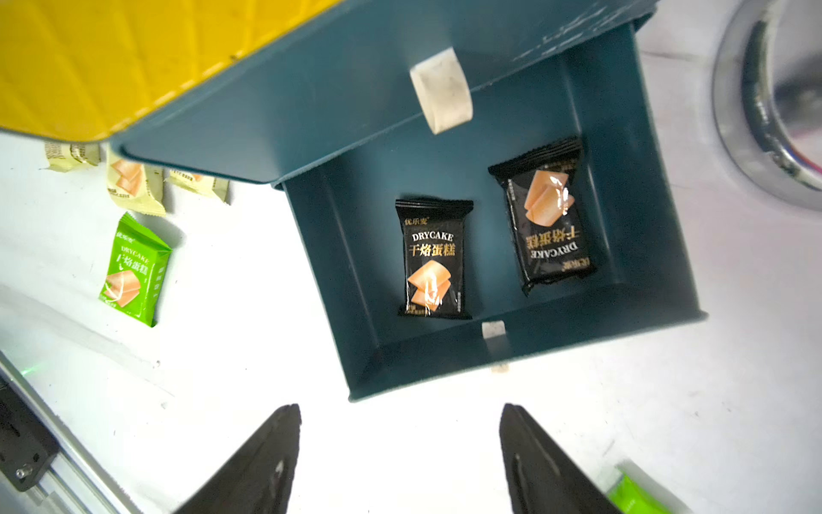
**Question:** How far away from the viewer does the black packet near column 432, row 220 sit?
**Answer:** Roughly 208 millimeters.

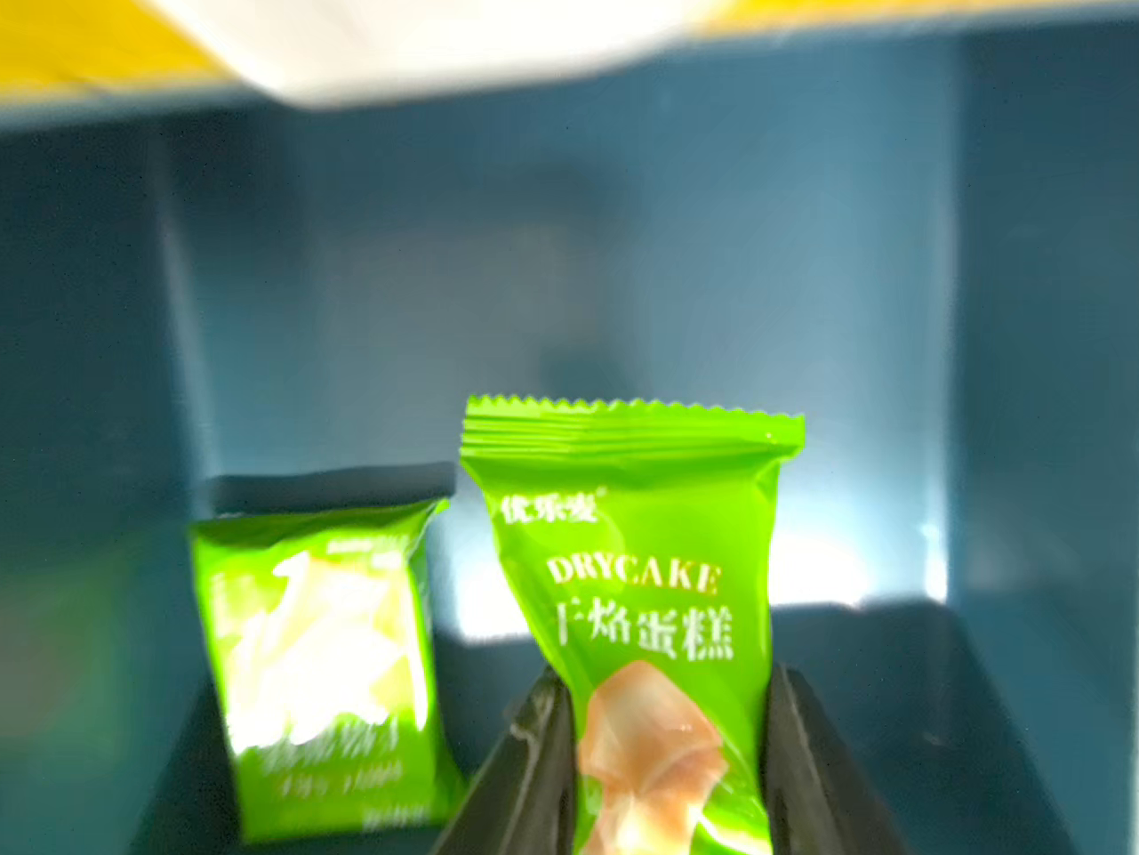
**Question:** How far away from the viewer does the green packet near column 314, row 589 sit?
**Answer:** Roughly 133 millimeters.

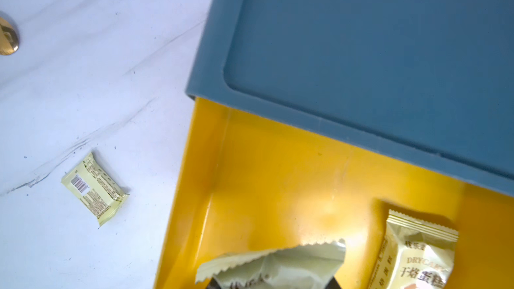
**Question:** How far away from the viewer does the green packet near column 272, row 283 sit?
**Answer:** Roughly 81 millimeters.

